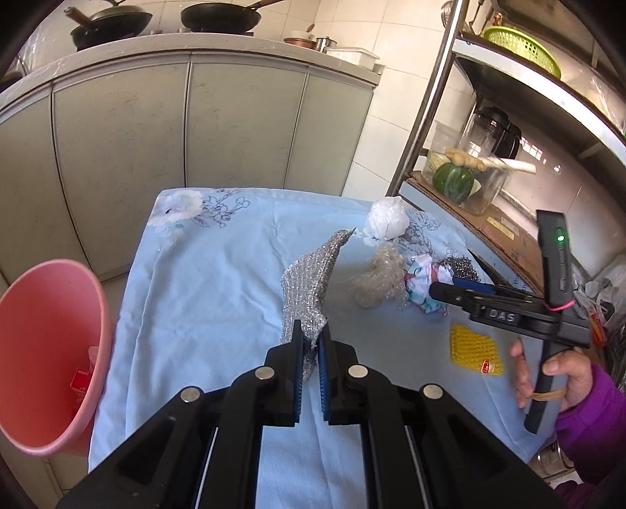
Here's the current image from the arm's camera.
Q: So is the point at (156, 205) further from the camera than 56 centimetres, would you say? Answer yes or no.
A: no
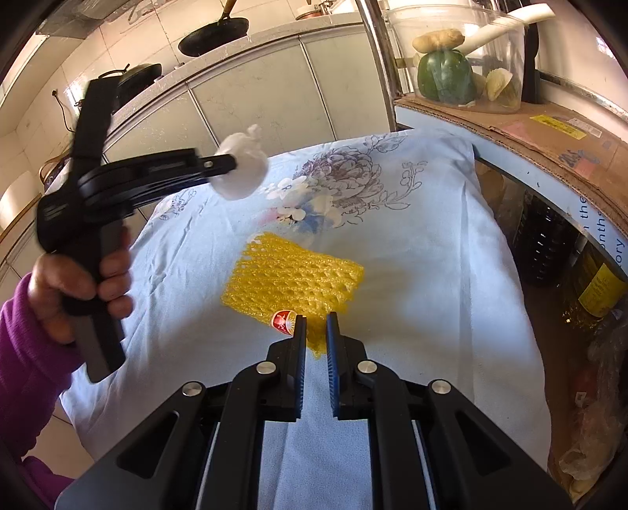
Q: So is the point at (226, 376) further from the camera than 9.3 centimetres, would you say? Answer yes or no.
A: yes
